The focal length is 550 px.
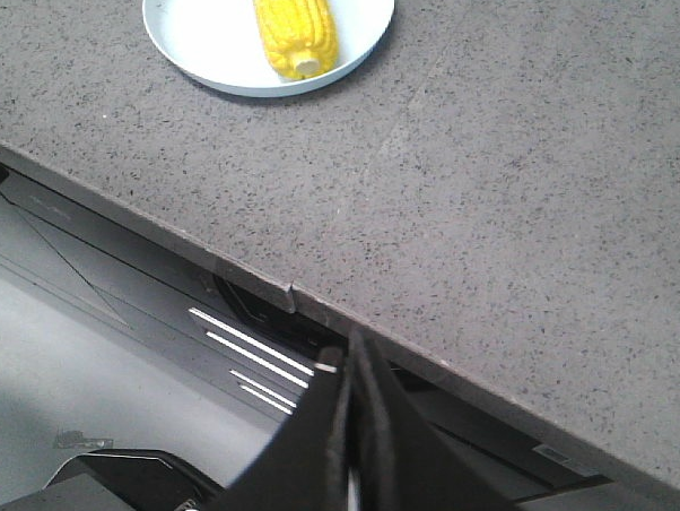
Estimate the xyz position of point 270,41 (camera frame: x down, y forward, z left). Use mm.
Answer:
(-141, 362, 46)

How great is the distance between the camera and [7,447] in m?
1.124

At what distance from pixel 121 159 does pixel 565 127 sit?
297mm

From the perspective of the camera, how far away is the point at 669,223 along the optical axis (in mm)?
342

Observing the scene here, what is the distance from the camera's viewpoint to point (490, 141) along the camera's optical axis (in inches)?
14.61

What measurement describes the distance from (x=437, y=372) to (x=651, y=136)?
220mm

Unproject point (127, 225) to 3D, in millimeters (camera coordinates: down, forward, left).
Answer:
(-20, 372, 142)

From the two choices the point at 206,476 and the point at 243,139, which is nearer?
the point at 243,139

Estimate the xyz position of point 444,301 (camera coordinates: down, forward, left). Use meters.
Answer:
(0.026, 0.319, -0.060)

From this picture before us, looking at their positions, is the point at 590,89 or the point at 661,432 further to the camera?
the point at 590,89

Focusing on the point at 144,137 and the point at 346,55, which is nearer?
the point at 144,137

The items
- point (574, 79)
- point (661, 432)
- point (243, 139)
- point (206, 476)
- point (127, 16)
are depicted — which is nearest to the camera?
point (661, 432)

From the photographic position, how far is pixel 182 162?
0.362 metres

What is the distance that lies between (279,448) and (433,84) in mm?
357

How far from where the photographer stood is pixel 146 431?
1.140 metres

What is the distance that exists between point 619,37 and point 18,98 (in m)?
0.436

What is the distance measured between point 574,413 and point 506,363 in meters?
0.040

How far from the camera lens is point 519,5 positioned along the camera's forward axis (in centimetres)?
43.2

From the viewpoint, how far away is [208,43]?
40.5 cm

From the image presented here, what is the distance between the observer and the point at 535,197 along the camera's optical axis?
13.81 inches

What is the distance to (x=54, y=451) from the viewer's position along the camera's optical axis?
1.122 m

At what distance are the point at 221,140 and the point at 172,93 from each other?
0.186 ft

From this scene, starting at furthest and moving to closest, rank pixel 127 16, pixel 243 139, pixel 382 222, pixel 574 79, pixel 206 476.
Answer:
pixel 206 476
pixel 127 16
pixel 574 79
pixel 243 139
pixel 382 222
